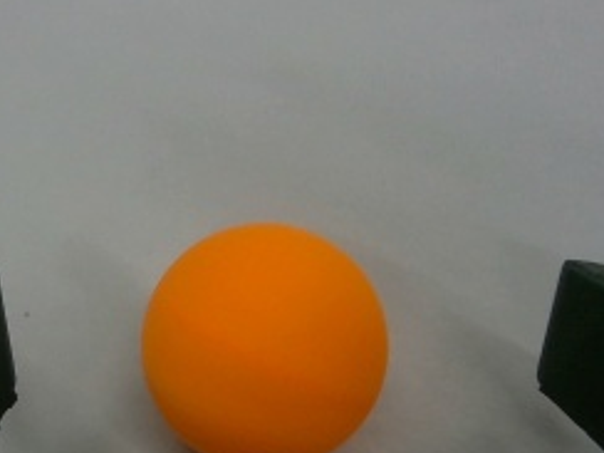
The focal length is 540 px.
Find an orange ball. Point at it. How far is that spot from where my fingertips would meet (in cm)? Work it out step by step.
Where the fingertips would meet: pixel (278, 333), depth: about 11.2 cm
Orange ball: pixel (266, 325), depth: about 7.9 cm
Ahead = object depth - fingertip depth = 7.9 - 11.2 = -3.3 cm
Right of the fingertips: about -0.5 cm
Down from the fingertips: about -0.4 cm
Total distance = sqrt(ahead^2 + right^2 + down^2) = sqrt((-3.3)^2 + (-0.5)^2 + (-0.4)^2) = 3.4 cm
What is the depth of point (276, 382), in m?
0.079
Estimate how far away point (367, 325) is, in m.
0.083
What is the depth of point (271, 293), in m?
0.080
